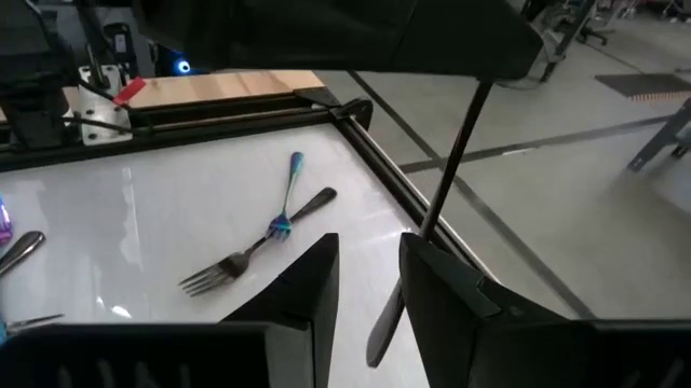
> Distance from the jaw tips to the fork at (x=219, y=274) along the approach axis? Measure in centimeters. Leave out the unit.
18.4
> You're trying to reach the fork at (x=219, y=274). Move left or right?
left
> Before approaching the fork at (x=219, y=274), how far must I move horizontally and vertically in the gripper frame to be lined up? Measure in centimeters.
left 12.7, down 13.1
